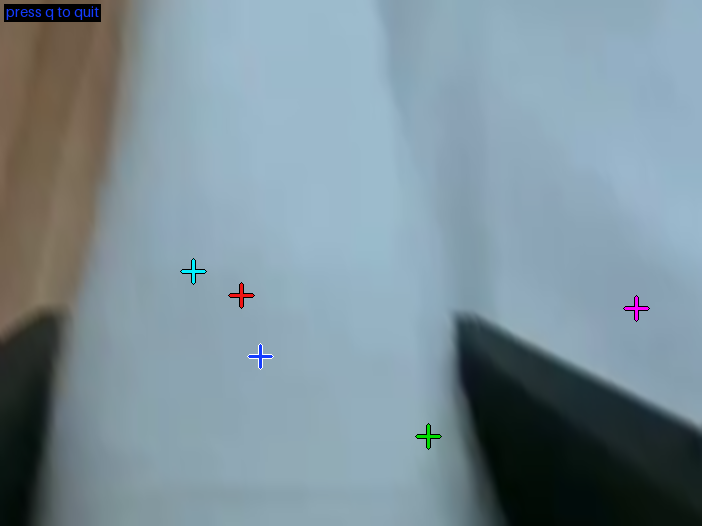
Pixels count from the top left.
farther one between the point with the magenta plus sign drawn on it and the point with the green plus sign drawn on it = point with the magenta plus sign drawn on it
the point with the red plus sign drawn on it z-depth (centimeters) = 9.3
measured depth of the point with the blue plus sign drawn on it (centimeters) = 9.0
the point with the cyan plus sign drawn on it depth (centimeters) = 9.3
